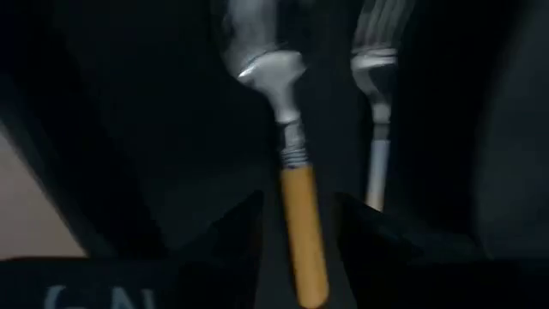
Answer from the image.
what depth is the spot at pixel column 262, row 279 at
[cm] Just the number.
17.7
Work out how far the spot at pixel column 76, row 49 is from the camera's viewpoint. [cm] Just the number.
10.5
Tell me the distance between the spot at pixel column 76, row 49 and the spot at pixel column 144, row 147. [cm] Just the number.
4.5
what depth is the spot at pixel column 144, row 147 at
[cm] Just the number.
12.6
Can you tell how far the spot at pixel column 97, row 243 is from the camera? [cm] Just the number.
12.6
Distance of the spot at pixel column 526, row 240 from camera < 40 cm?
Yes.
